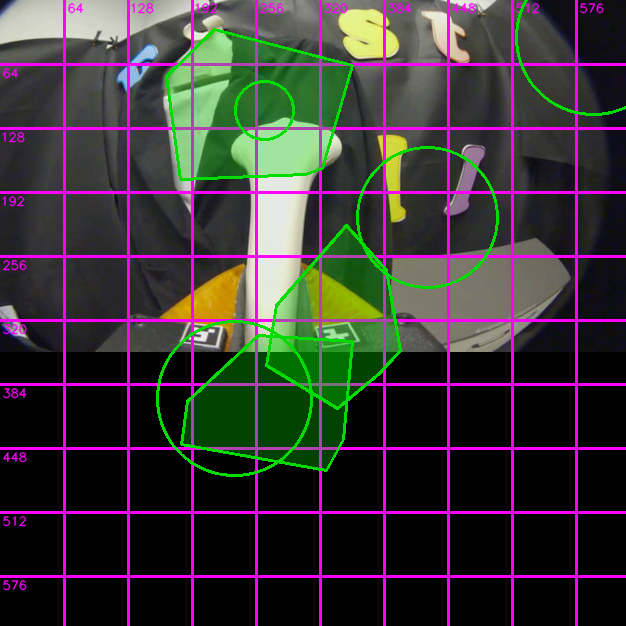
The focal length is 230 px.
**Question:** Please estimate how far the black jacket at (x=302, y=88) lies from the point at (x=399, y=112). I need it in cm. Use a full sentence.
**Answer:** The point at (x=399, y=112) lies at a distance from the black jacket at (x=302, y=88) of about 49.1 cm.

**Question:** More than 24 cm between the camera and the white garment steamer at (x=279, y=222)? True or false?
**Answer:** False

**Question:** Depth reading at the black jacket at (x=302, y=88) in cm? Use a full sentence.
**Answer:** The black jacket at (x=302, y=88) has a depth from the camera of 24.1 cm.

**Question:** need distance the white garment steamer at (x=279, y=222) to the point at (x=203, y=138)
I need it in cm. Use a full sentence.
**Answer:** Between the white garment steamer at (x=279, y=222) and the point at (x=203, y=138), the distance is 19.0 cm.

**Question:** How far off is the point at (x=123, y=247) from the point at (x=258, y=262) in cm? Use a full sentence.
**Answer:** Measured in 3D, the distance from the point at (x=258, y=262) to the point at (x=123, y=247) is 107.7 cm.

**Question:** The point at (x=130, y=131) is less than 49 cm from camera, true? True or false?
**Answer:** True

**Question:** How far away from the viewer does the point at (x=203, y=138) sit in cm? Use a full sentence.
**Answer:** Along the camera's viewing axis, the point at (x=203, y=138) is 25.1 cm out.

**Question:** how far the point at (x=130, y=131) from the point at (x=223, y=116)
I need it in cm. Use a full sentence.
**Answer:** As the crow flies, the point at (x=130, y=131) to the point at (x=223, y=116) is 15.8 cm.

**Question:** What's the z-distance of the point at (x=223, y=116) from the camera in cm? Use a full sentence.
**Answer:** Seen from the camera, the point at (x=223, y=116) lies at a depth of 22.6 cm.

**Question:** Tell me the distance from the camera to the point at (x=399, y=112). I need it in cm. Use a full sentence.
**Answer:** Relative to the camera, the point at (x=399, y=112) sits at a depth of 63.2 cm.

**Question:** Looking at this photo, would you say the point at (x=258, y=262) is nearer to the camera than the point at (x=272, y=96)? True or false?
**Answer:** True

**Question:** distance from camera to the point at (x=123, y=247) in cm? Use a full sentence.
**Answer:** Looking through the camera, the point at (x=123, y=247) is about 72.1 cm away.

